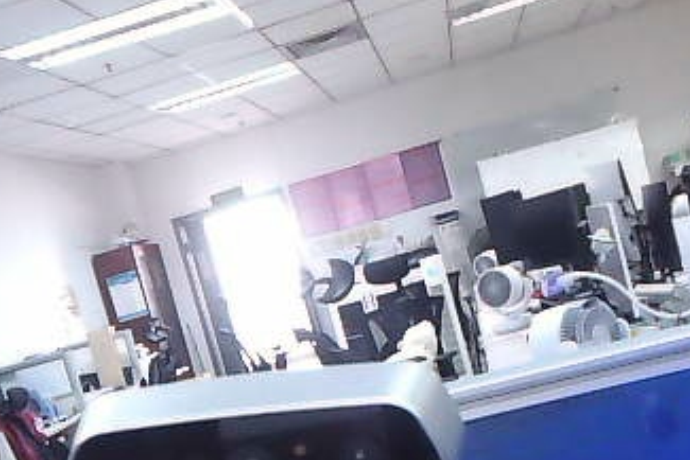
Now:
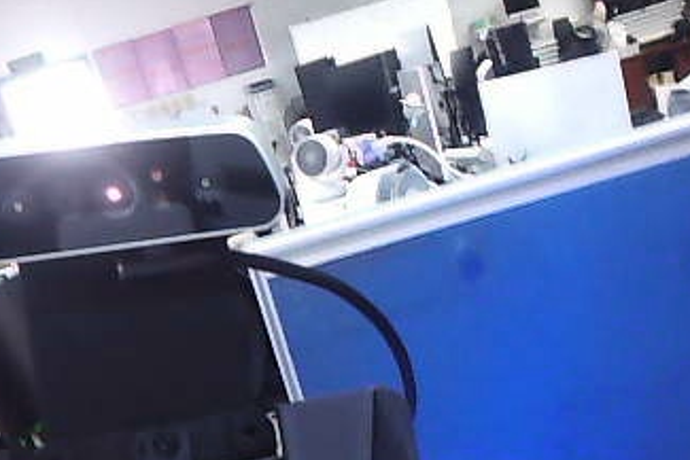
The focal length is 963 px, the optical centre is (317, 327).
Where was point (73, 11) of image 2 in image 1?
[272, 149]
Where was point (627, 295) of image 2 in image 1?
out of view
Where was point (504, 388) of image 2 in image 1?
out of view
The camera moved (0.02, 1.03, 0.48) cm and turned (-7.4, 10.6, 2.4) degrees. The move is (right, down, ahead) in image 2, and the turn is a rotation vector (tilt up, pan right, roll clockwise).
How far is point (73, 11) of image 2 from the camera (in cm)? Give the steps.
Match in image 1: (272, 149)
Lens distortion: small
Without the rotation = (272, 149) rotated by (7.4, -10.6, -2.4) degrees = (74, 15)
Parallax in y = 15 - 11 = 4 px, too small to triangulate
Depth by eye: about 596.1 cm
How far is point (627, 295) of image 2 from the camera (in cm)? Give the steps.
Match in image 1: out of view, so can't triangulate
Depth by eye: about 50.8 cm
